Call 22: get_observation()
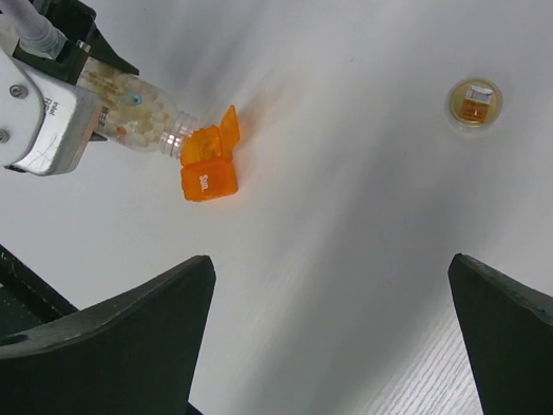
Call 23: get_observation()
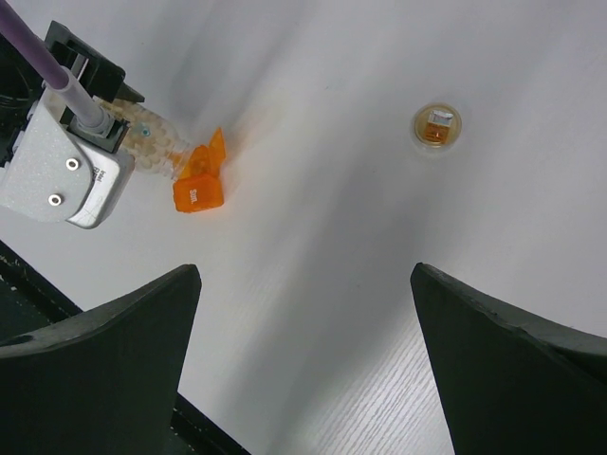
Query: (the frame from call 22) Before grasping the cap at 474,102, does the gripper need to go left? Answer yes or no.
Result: No
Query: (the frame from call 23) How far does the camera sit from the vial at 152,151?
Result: 309 mm
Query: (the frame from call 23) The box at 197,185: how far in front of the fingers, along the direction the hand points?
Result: 161 mm
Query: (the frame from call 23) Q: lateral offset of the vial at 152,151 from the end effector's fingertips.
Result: 129 mm left
